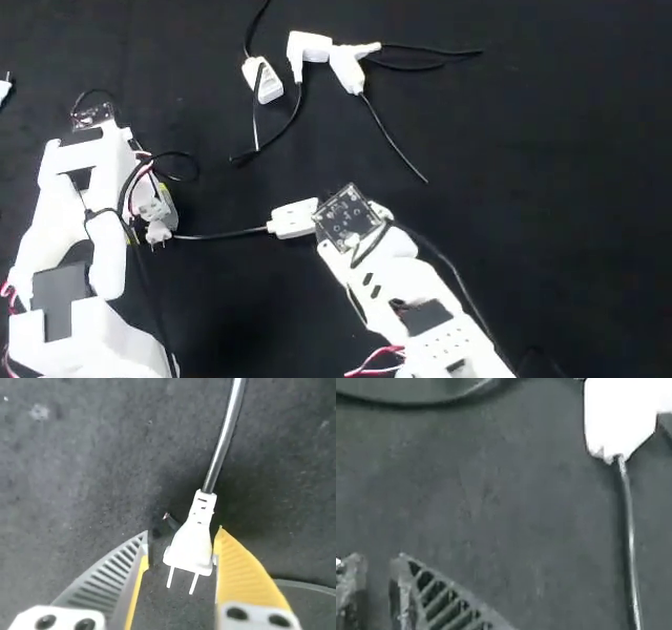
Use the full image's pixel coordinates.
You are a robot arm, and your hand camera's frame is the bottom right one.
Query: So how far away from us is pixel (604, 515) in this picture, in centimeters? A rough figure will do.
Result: Approx. 25 centimeters
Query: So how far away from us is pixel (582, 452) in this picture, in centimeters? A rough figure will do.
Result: Approx. 26 centimeters
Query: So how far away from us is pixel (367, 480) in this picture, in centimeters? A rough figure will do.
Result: Approx. 20 centimeters
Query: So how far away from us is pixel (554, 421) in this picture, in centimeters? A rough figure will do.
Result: Approx. 27 centimeters
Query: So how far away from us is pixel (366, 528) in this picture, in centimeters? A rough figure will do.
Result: Approx. 19 centimeters
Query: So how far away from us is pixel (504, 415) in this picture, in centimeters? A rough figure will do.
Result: Approx. 25 centimeters
